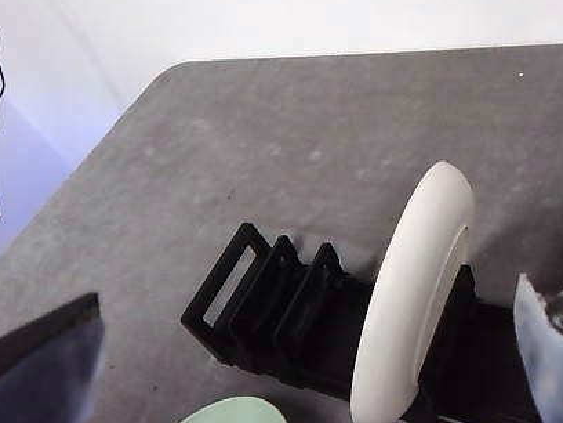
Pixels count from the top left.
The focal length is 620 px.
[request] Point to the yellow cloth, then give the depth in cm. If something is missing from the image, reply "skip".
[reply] skip
[request] Tell me the distance between the spot at (x=257, y=58) and the spot at (x=475, y=0). No need to be exact. Use a full sentence.
[reply] Measured in 3D, the distance from the spot at (x=257, y=58) to the spot at (x=475, y=0) is 38 cm.
